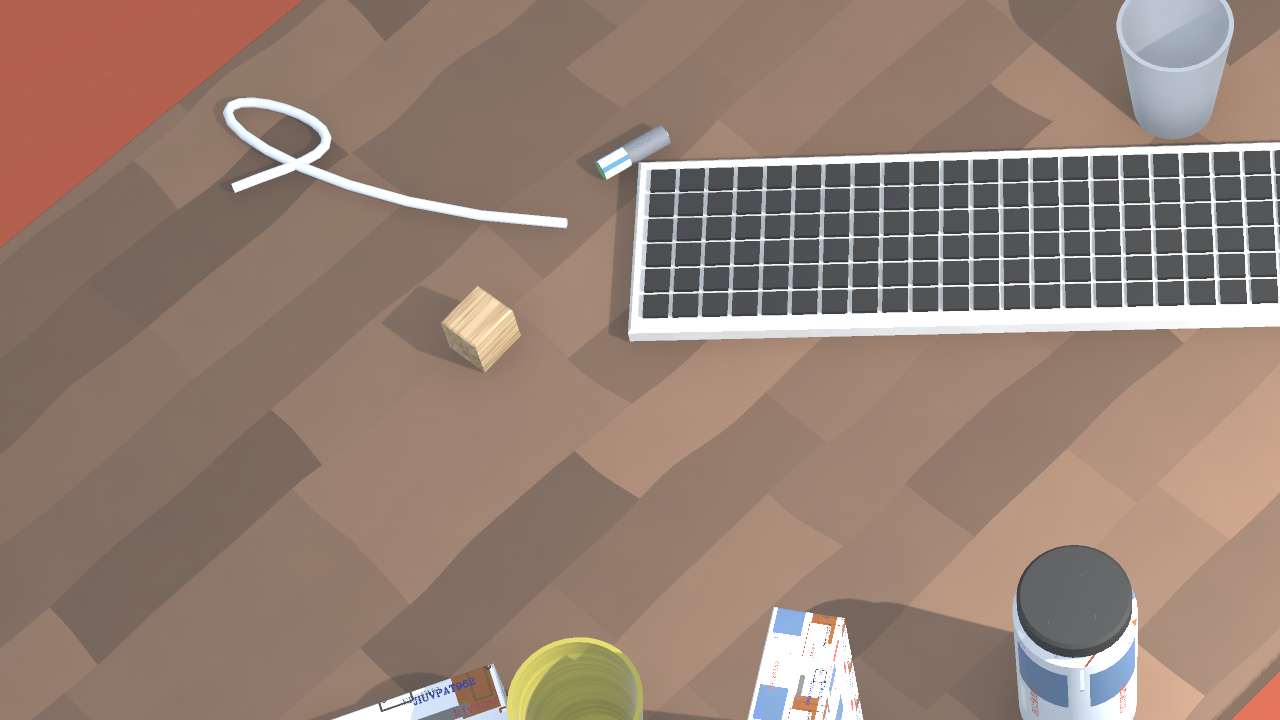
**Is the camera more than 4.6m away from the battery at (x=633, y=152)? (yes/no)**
No.

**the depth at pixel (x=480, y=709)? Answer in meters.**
1.79

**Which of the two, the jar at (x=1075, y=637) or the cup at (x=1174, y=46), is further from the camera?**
cup

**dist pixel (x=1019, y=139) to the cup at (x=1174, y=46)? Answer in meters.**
0.12

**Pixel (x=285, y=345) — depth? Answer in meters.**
1.98

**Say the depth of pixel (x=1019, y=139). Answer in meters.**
1.98

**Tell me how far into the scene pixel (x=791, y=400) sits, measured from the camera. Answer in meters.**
1.91

